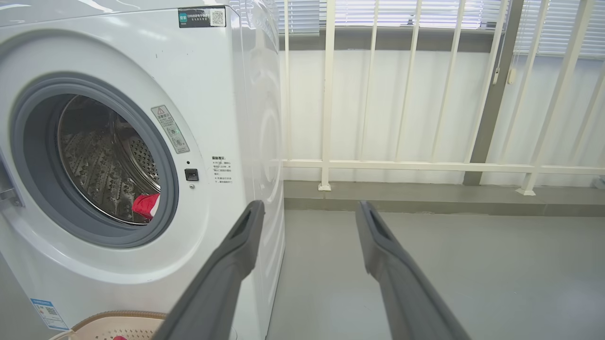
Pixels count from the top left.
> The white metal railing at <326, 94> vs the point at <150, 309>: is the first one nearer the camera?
no
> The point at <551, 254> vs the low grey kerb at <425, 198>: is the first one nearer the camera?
yes
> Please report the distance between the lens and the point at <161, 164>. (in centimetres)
Depth: 40.6 centimetres.
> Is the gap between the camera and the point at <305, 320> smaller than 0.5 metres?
no
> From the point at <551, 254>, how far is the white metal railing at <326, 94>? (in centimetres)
The distance is about 120.6 centimetres.
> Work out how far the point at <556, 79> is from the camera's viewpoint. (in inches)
Estimated at 45.0 inches.
